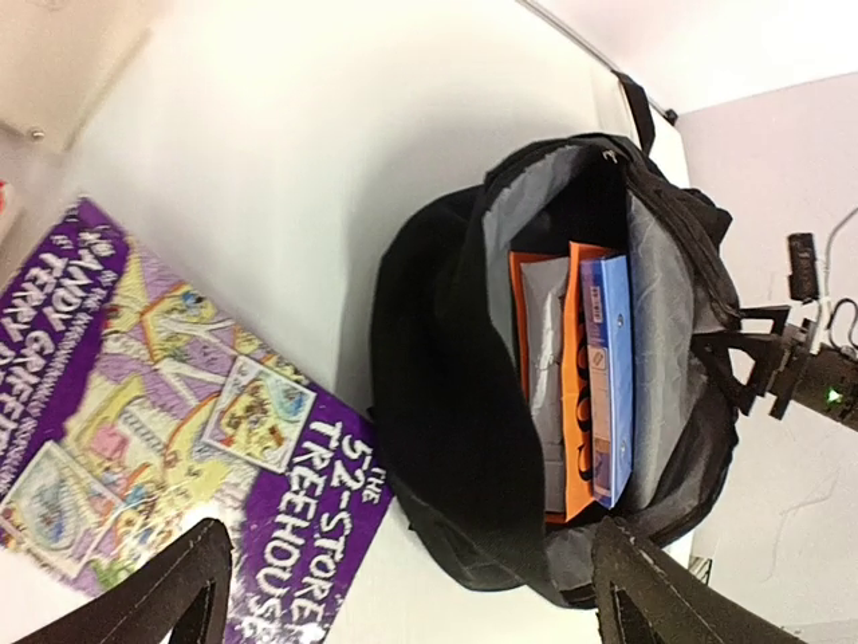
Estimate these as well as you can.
To approach the purple-covered book, should a gripper at the image's centre head right or left in the picture?
1. right
2. left
2
If only the purple-covered book can be moved, which way, right or left, should it go in the camera image to line up with the gripper?
1. left
2. right
2
